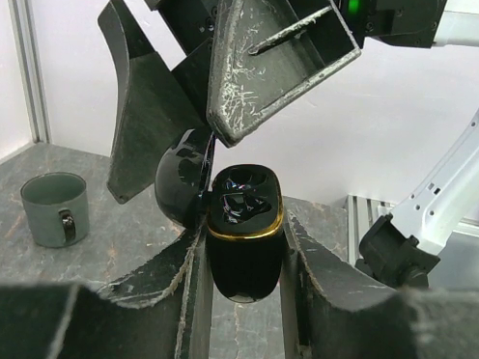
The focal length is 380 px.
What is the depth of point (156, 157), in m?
0.202
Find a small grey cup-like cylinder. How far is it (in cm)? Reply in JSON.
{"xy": [59, 216], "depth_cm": 53.7}
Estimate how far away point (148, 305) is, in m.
0.058
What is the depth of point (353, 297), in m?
0.070
